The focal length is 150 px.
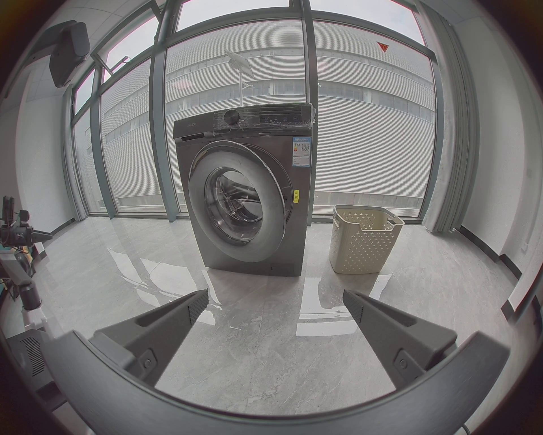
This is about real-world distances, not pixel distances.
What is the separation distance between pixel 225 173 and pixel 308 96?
949mm

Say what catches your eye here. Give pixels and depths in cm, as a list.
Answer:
- laundry basket [364,237]: 66.2 cm

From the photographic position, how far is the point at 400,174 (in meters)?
1.164

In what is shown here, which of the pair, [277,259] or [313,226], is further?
[313,226]

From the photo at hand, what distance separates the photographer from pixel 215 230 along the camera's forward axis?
27.74 inches

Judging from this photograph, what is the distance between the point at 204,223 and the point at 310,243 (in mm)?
773

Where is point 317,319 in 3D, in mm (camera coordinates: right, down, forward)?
(201, 455, 561)

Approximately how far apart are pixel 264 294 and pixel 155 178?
68.26 inches

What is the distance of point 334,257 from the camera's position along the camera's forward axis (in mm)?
807

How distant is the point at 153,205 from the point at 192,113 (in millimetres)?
1257

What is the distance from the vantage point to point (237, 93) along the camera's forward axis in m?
1.027

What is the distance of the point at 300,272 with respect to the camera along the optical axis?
763mm

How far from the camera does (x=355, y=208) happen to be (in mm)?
850

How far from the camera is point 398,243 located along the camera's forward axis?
1.008 m

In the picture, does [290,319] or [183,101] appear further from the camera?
[183,101]

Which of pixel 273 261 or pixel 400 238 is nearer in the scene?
pixel 273 261

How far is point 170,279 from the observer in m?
0.753

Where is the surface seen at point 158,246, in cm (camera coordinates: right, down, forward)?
(-97.7, 25.1, 105.9)
